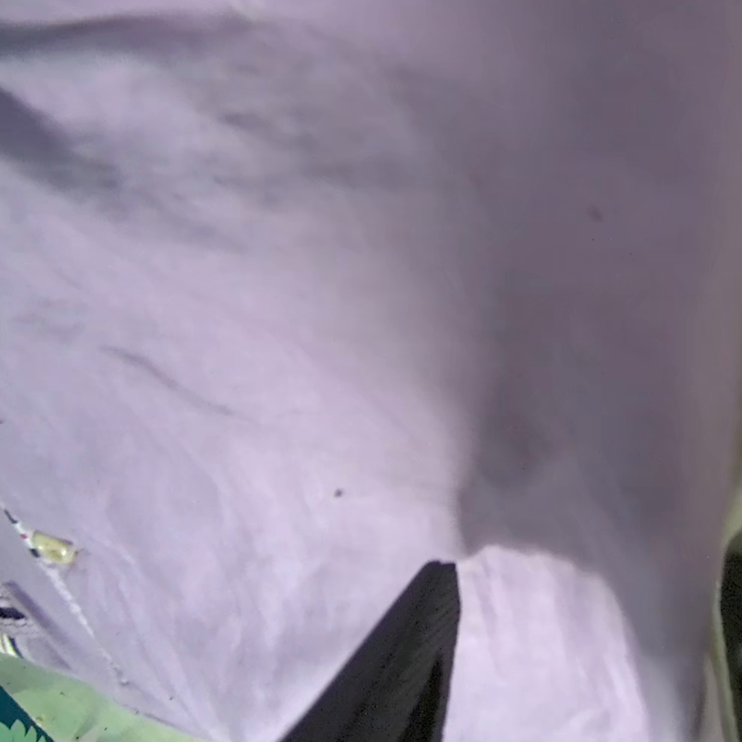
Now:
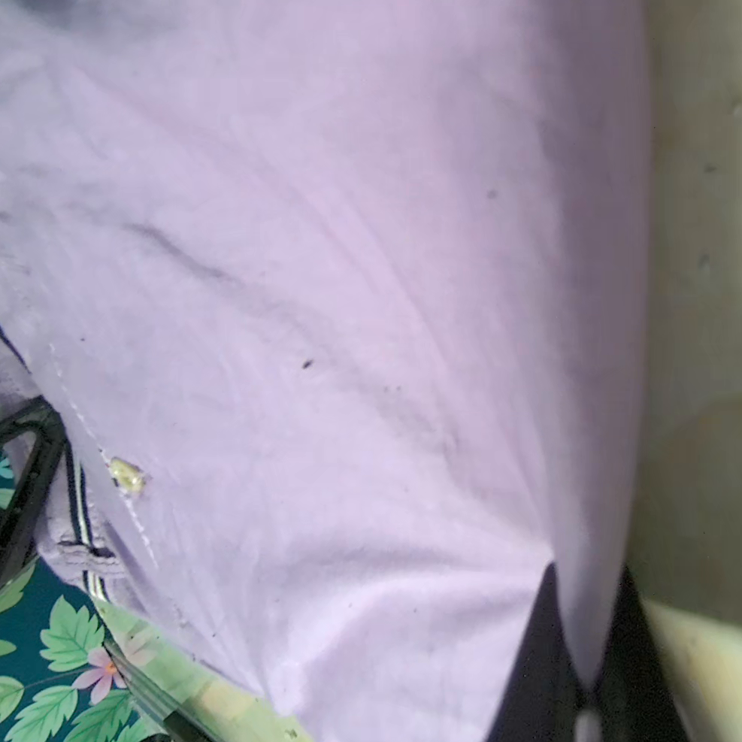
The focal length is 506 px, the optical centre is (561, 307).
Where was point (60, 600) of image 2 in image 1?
out of view
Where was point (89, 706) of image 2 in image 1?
out of view
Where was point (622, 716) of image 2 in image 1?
on the gripper
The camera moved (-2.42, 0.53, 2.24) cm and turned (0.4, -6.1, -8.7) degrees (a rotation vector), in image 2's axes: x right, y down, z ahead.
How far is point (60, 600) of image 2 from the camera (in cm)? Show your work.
In image 1: out of view, so can't triangulate
Depth ~ 59.1 cm
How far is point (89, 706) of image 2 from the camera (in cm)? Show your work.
In image 1: out of view, so can't triangulate
Depth ~ 60.9 cm
